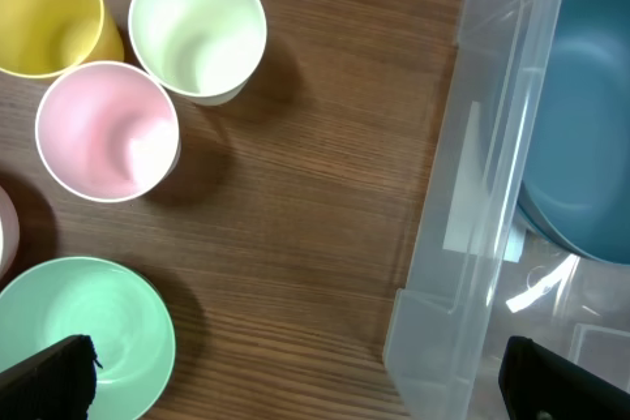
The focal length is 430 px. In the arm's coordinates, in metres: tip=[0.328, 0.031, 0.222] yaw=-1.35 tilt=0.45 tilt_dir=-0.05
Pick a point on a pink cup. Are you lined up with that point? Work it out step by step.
Pink cup: pixel (107, 121)
Where the gripper would land: (260, 243)
Gap right in the image ≈ -0.109 m
Gap up in the image ≈ 0.088 m
Image right, in the arm's axes = (cos(yaw), sin(yaw)) = (cos(-1.35), sin(-1.35)) = (0.219, -0.976)
Image up, in the arm's axes = (-sin(yaw), cos(yaw)) = (0.976, 0.219)
Move = gap right × image right + gap up × image up = -0.109 × (0.219, -0.976) + 0.088 × (0.976, 0.219) = (0.062, 0.126) m
New position = tip + move = (0.328, 0.031) + (0.062, 0.126) = (0.390, 0.157) m
Length of the move = √(0.062² + 0.126²) = 0.140 m
Lined up (within 0.02 m)? 0.140 ≥ 0.02, so no
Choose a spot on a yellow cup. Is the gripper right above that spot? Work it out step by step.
Yellow cup: pixel (34, 22)
Where the gripper would land: (260, 243)
Gap right in the image ≈ -0.151 m
Gap up in the image ≈ 0.150 m
Image right, in the arm's axes = (cos(yaw), sin(yaw)) = (cos(-1.35), sin(-1.35)) = (0.219, -0.976)
Image up, in the arm's axes = (-sin(yaw), cos(yaw)) = (0.976, 0.219)
Move = gap right × image right + gap up × image up = -0.151 × (0.219, -0.976) + 0.150 × (0.976, 0.219) = (0.113, 0.180) m
New position = tip + move = (0.328, 0.031) + (0.113, 0.180) = (0.441, 0.211) m
Length of the move = √(0.113² + 0.180²) = 0.213 m
Lined up (within 0.02 m)? 0.213 ≥ 0.02, so no
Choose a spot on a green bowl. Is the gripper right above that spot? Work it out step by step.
Green bowl: pixel (78, 295)
Where the gripper would land: (260, 243)
Gap right in the image ≈ -0.133 m
Gap up in the image ≈ -0.038 m
Image right, in the arm's axes = (cos(yaw), sin(yaw)) = (cos(-1.35), sin(-1.35)) = (0.219, -0.976)
Image up, in the arm's axes = (-sin(yaw), cos(yaw)) = (0.976, 0.219)
Move = gap right × image right + gap up × image up = -0.133 × (0.219, -0.976) + (-0.038) × (0.976, 0.219) = (-0.066, 0.121) m
New position = tip + move = (0.328, 0.031) + (-0.066, 0.121) = (0.262, 0.152) m
Length of the move = √((-0.066)² + 0.121²) = 0.138 m
Lined up (within 0.02 m)? 0.138 ≥ 0.02, so no
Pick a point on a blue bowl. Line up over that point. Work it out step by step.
Blue bowl: pixel (620, 174)
Where the gripper would land: (260, 243)
Gap right in the image ≈ 0.304 m
Gap up in the image ≈ 0.058 m
Image right, in the arm's axes = (cos(yaw), sin(yaw)) = (cos(-1.35), sin(-1.35)) = (0.219, -0.976)
Image up, in the arm's axes = (-sin(yaw), cos(yaw)) = (0.976, 0.219)
Move = gap right × image right + gap up × image up = 0.304 × (0.219, -0.976) + 0.058 × (0.976, 0.219) = (0.123, -0.284) m
New position = tip + move = (0.328, 0.031) + (0.123, -0.284) = (0.451, -0.253) m
Length of the move = √(0.123² + (-0.284)²) = 0.309 m
Lined up already (within 0.02 m)? 0.309 ≥ 0.02, so no
